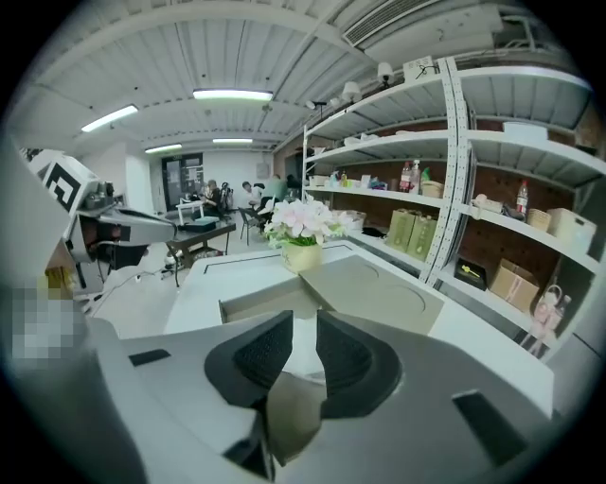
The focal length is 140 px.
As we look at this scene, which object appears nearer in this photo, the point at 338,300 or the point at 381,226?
the point at 338,300

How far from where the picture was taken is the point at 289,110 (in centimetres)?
256.0

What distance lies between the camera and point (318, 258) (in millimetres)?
374

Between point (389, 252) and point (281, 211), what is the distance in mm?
1020

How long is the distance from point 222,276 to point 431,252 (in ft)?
3.56

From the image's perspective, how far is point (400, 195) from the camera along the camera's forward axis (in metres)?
0.88

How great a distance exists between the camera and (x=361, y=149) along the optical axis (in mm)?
1174

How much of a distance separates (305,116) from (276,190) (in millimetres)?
2065

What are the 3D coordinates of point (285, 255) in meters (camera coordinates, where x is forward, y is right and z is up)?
(0.378, -0.049, -0.037)

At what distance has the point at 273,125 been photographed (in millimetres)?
3358

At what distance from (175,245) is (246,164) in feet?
17.32

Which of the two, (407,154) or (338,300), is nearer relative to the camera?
(338,300)

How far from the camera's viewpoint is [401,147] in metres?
0.93

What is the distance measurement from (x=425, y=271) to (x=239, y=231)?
3487mm

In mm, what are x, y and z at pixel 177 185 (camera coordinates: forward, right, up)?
(4330, -4955, 2206)

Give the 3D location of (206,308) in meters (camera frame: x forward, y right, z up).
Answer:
(0.240, -0.194, -0.134)

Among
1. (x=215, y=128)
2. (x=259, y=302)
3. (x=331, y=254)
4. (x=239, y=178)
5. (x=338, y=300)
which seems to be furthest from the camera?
(x=239, y=178)

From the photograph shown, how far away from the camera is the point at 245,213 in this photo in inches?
96.78

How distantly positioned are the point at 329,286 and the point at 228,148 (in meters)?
6.12

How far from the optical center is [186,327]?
0.19m

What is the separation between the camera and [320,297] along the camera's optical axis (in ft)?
0.76

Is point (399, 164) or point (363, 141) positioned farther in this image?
point (399, 164)

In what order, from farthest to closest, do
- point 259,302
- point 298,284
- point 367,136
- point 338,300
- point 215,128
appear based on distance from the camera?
point 215,128 > point 367,136 > point 298,284 > point 259,302 > point 338,300
